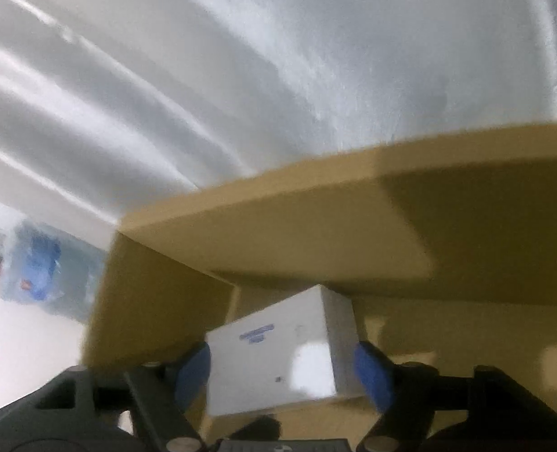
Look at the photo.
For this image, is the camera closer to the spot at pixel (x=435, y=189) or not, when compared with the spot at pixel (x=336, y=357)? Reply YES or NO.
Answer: YES.
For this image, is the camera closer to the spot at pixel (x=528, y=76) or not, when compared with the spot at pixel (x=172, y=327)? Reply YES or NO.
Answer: YES.
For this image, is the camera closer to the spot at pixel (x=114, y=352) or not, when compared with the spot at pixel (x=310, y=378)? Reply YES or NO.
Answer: NO.
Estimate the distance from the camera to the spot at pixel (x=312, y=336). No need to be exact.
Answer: 0.18 m.
